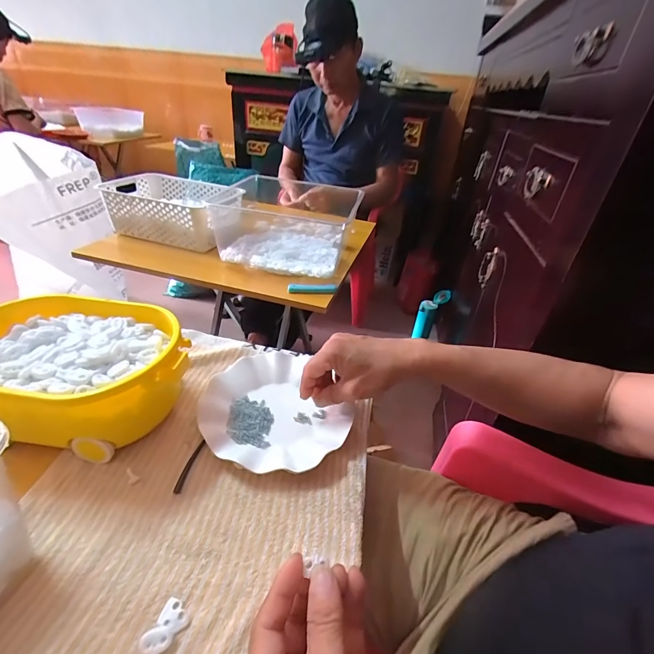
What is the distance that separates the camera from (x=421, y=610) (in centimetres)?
36.6

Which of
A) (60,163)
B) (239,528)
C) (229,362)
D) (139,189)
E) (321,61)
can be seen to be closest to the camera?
(239,528)

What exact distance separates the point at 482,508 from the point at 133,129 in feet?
9.100

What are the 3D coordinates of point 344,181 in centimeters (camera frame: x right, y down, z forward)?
(6.8, -56.0, 135.8)

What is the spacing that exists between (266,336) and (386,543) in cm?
87.5

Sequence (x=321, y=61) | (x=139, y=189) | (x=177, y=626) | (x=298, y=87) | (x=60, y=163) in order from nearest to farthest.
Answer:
(x=177, y=626)
(x=139, y=189)
(x=321, y=61)
(x=60, y=163)
(x=298, y=87)

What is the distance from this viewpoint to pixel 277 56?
1.625 metres

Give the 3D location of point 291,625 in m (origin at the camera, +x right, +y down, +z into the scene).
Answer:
(-0.024, 0.202, 0.238)

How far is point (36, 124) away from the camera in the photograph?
175.1cm

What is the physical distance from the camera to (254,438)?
0.404 m

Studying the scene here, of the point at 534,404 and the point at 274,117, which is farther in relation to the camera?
the point at 274,117

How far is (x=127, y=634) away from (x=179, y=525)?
79 millimetres

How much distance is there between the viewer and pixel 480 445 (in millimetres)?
436

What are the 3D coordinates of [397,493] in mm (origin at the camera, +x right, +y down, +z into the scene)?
(84, 200, 423)

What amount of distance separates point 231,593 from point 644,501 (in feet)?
1.470

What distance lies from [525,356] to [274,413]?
299mm

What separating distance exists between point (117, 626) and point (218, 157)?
1.721 metres

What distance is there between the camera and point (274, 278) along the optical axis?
2.504 ft

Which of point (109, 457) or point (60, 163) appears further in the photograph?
point (60, 163)

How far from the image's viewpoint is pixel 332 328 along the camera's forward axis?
1435 millimetres

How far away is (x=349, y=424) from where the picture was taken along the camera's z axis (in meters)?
0.418

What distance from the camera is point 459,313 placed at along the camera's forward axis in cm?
138.8
